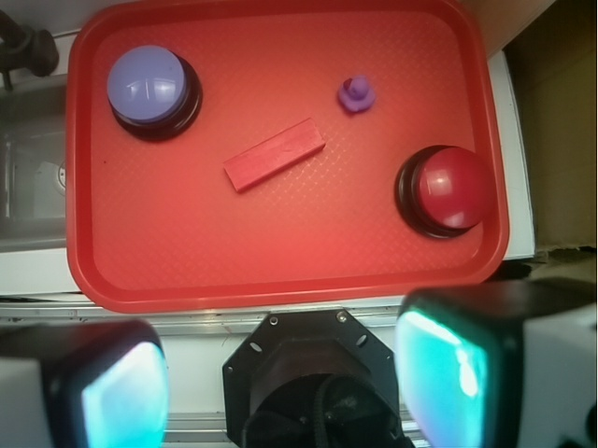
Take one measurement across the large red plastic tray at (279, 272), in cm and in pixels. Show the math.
Actual size ≈ 40.2 cm
Edge pixels: (68, 159), (498, 142)
Size in pixels = √((498 − 68)² + (159 − 142)²) = 430 px
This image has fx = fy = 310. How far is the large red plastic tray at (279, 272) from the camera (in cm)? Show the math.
Depth = focal length × actual size ÷ size in pixels = 310 × 40.2 ÷ 430 = 29.0 cm
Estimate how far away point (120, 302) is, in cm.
27.0
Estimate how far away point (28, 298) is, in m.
0.289
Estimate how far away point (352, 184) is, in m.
0.290
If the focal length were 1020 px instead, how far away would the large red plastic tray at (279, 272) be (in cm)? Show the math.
Depth = focal length × actual size ÷ size in pixels = 1020 × 40.2 ÷ 430 = 95.4 cm
